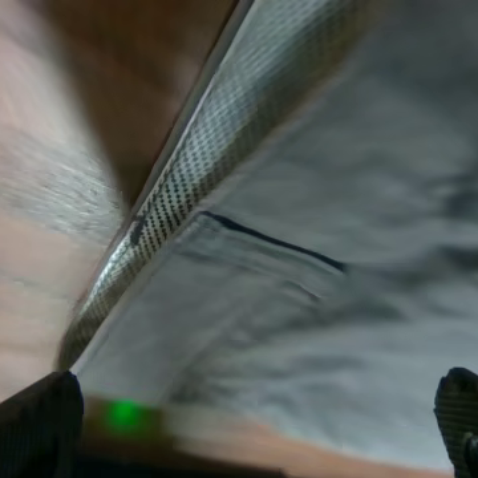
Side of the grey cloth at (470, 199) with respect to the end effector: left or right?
right
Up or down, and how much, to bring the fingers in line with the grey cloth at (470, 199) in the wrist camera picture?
32mm up
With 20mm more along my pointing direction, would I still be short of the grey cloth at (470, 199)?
yes
